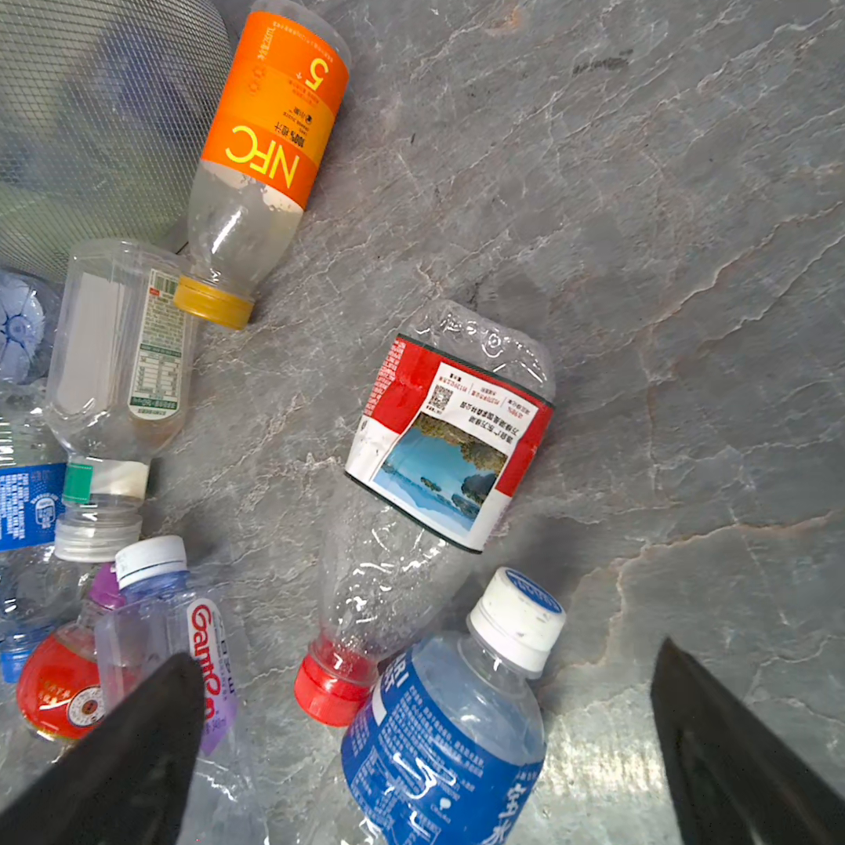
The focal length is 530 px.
A guess about which side of the orange-sleeved NFC bottle at (273, 106) the white-capped blue-labelled bottle at (441, 748) is on turned out incorrect. Which side was guessed, right or left?
Left.

To set a cup down right next to the orange-sleeved NFC bottle at (273, 106), which side of the image should it go on, left or right?
Left.

Would the white-capped blue-labelled bottle at (441, 748) take up less of the picture if it were relocated to the orange-sleeved NFC bottle at (273, 106)'s position?
Yes.

